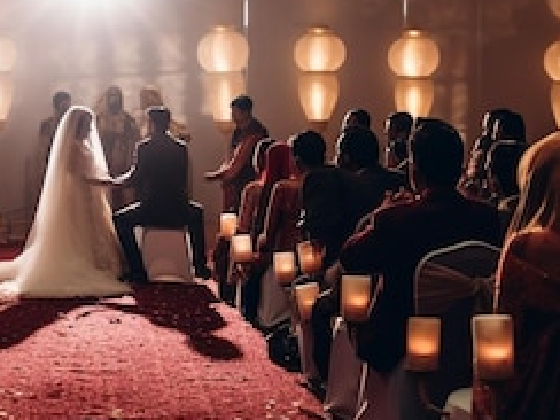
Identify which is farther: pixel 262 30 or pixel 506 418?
pixel 262 30

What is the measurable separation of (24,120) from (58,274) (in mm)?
5053

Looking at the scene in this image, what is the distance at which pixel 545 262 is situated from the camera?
3.78m

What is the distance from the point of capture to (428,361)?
14.2 feet

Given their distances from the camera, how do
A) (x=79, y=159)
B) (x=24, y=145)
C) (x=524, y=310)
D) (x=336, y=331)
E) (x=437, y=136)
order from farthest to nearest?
1. (x=24, y=145)
2. (x=79, y=159)
3. (x=336, y=331)
4. (x=437, y=136)
5. (x=524, y=310)

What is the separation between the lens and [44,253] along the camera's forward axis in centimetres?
1014

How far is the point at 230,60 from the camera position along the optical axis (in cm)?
1427

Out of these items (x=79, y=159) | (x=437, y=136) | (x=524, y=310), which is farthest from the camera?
(x=79, y=159)

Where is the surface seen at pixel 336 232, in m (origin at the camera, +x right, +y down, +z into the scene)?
(0.25, 0.10, 6.70)

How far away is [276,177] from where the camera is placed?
8896 mm

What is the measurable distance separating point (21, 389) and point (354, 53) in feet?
30.2

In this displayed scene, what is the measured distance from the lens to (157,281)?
1072 cm

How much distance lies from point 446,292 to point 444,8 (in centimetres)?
1094

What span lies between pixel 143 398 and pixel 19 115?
893 centimetres

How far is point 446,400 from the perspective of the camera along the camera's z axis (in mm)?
4639

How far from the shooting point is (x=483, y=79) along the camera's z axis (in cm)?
1531

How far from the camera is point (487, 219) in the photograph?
503 cm

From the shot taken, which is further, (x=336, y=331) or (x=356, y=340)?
(x=336, y=331)

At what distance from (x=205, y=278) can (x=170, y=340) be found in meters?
3.19

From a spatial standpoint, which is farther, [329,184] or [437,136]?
[329,184]

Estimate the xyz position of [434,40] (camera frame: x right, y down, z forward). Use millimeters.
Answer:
(1530, -1691, 15202)

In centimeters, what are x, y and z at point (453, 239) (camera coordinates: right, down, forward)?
(56, 10, 496)

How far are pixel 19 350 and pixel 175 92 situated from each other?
768 cm
